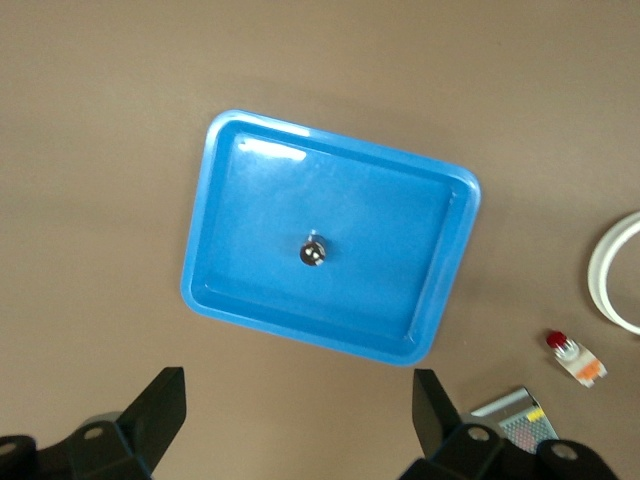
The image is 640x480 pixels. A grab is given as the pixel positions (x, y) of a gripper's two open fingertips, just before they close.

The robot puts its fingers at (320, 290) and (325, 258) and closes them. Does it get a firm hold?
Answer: No

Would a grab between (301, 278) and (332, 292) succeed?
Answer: No

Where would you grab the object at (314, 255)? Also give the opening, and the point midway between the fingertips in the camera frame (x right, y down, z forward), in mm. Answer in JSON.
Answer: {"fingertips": [[294, 243], [332, 254]], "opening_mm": 51, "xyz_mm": [-12, 6, 491]}

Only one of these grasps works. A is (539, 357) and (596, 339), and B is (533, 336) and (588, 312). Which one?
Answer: A

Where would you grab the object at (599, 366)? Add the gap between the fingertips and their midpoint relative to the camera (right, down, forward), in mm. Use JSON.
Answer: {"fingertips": [[553, 368], [587, 339]], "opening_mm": 58, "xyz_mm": [334, 149, 520]}

